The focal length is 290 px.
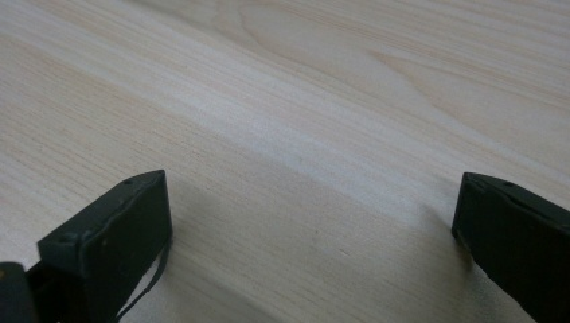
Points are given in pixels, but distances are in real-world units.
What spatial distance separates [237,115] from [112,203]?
0.209 feet

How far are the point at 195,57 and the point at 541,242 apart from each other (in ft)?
0.444

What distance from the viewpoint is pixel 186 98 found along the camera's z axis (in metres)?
0.122

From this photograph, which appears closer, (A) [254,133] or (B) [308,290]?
(B) [308,290]

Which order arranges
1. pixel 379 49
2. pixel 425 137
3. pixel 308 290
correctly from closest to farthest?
pixel 308 290 < pixel 425 137 < pixel 379 49

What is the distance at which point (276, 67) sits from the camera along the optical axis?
0.130 metres

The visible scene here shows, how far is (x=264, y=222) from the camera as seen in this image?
0.099 m

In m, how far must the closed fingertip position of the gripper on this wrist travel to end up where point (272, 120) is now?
0.029

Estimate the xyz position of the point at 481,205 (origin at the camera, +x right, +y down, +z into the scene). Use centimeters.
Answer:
(5.2, 1.1, 7.5)

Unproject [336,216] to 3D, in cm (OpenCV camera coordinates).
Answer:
(1.8, 1.8, 10.0)

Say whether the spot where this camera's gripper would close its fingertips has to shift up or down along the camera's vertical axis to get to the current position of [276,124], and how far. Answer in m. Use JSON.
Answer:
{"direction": "up", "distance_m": 0.023}

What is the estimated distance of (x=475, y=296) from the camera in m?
0.088

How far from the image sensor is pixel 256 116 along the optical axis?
118mm

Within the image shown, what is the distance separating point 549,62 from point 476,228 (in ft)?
0.354

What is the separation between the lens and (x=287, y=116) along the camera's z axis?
11.8 centimetres

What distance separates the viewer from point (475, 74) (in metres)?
0.129

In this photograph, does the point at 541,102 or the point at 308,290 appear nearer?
the point at 308,290

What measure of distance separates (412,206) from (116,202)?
0.090 metres

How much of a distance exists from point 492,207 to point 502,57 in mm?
99

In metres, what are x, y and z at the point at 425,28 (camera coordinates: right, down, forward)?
(0.070, -0.065, 0.142)

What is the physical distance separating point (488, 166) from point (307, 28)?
0.099 metres

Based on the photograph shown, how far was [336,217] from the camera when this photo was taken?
0.326ft

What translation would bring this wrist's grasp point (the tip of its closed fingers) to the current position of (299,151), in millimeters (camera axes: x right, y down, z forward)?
(-3, -12, -1)

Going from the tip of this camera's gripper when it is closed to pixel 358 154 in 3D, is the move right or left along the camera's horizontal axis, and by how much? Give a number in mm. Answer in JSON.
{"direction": "right", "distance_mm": 19}

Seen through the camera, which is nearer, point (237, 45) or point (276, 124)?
point (276, 124)

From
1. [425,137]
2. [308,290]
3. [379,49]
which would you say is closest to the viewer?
[308,290]

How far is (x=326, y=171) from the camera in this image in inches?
4.22
